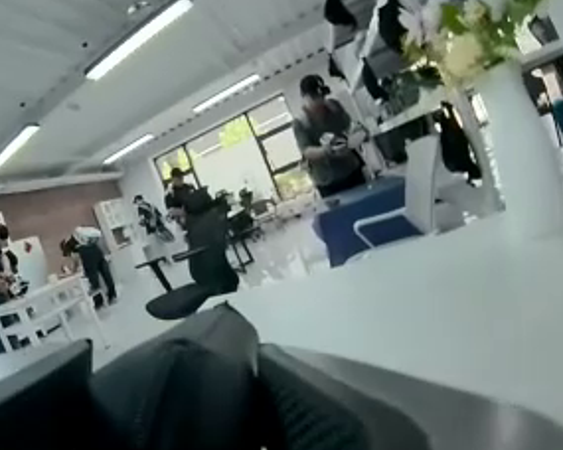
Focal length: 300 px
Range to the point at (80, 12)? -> 178.5 centimetres
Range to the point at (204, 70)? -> 421.3 centimetres
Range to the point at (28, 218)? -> 357.6 centimetres
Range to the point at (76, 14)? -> 178.1 centimetres
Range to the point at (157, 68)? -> 346.0 centimetres
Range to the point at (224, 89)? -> 458.7 centimetres
